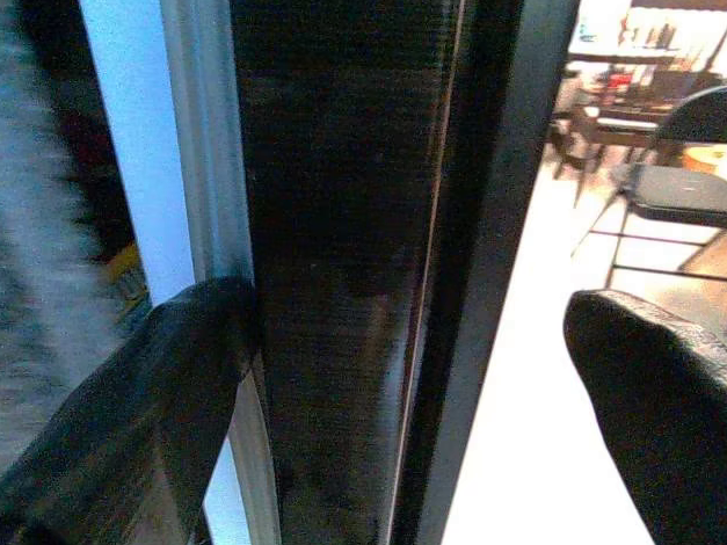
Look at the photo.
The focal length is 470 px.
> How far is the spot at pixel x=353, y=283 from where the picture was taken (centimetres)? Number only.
7.9
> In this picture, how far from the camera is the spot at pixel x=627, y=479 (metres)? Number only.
0.080
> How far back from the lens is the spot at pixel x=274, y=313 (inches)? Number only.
3.3
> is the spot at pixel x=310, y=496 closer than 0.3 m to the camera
yes
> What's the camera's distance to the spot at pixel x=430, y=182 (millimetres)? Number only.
72
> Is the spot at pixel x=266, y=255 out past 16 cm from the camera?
no
